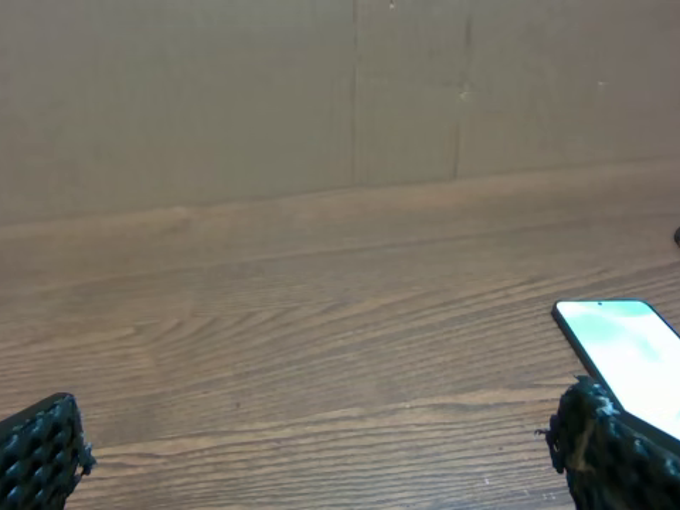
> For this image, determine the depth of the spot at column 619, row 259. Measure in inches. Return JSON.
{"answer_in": 18.2}
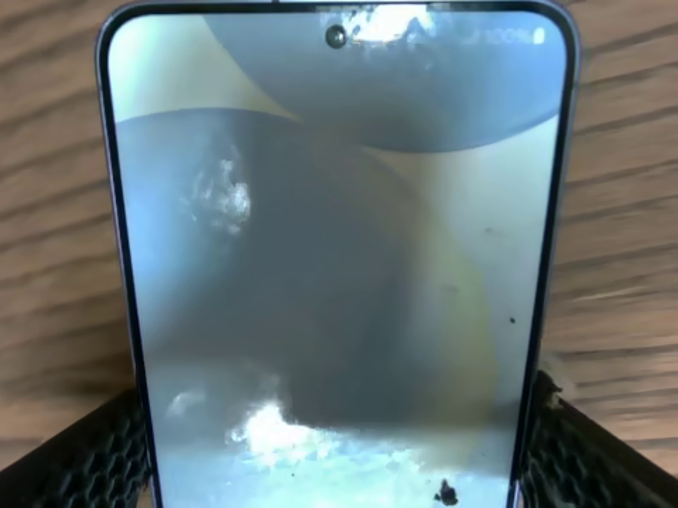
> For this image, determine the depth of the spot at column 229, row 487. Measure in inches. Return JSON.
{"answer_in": 3.6}
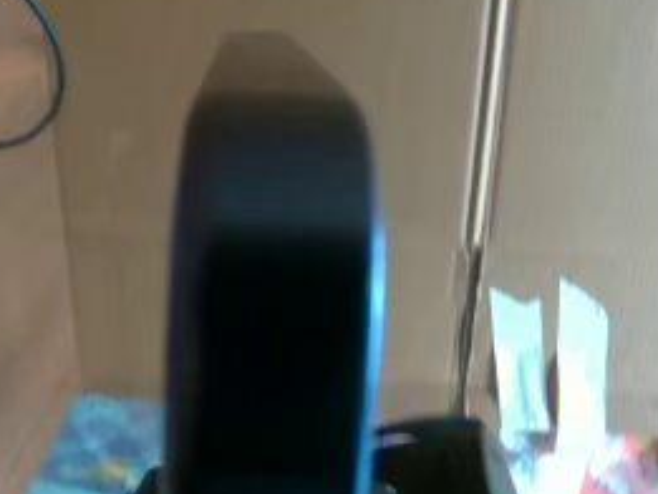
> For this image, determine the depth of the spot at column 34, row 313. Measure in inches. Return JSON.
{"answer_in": 30.8}
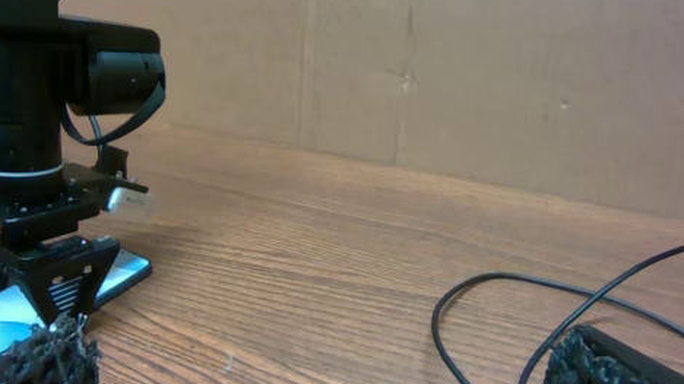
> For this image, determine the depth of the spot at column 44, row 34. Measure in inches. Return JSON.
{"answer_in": 11.1}
